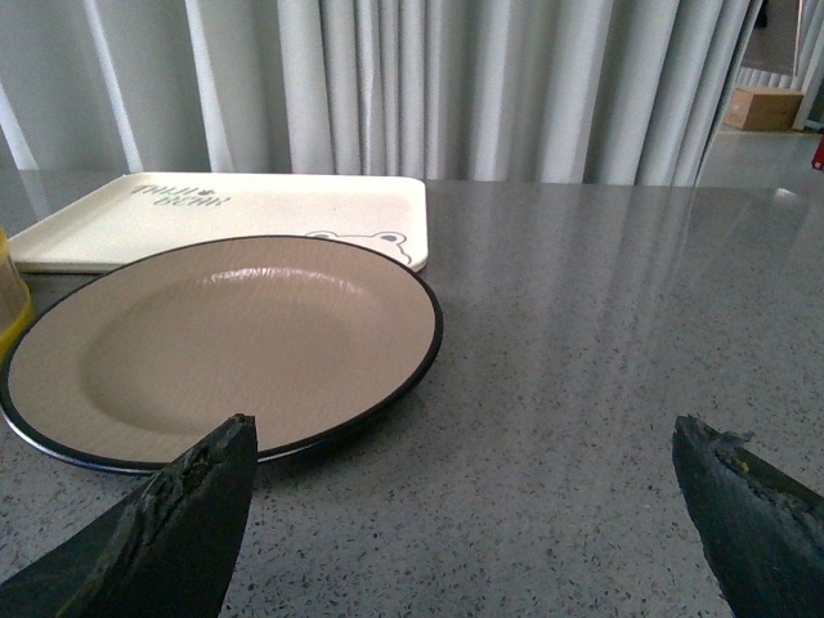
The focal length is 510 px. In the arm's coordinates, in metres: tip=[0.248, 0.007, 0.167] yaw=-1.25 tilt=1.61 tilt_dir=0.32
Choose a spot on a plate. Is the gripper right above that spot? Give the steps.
Plate: pixel (219, 341)
Spot straight below the gripper: below the image
Gap right in the image ~ -0.129 m
Gap up in the image ~ 0.196 m
Image right, in the arm's axes = (cos(yaw), sin(yaw)) = (cos(-1.25), sin(-1.25)) = (0.315, -0.949)
Image up, in the arm's axes = (-sin(yaw), cos(yaw)) = (0.949, 0.315)
Move = gap right * image right + gap up * image up = -0.129 * (0.315, -0.949) + 0.196 * (0.949, 0.315) = (0.145, 0.184) m
New position = tip + move = (0.248, 0.007) + (0.145, 0.184) = (0.393, 0.191) m
Distance to move = sqrt(0.145**2 + 0.184**2) = 0.234 m
Lined up (within 0.02 m)? 0.234 >= 0.02, so no
